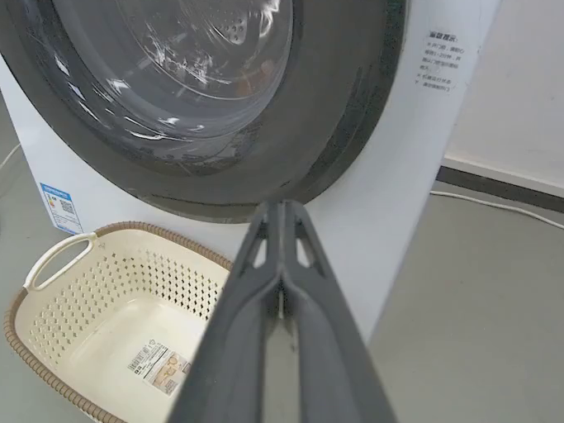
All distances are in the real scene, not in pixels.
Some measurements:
Euclidean point 182,54–point 438,208: 69.3 cm
depth order point 408,133 vs point 438,208 - farther: Point 438,208
lens-to-point 24,358 distance: 44.8 cm
point 182,54 z-depth: 46.1 cm
farther from lens, point 181,238 or point 332,106: Point 181,238
true distance point 466,10 to point 332,106: 12.5 cm
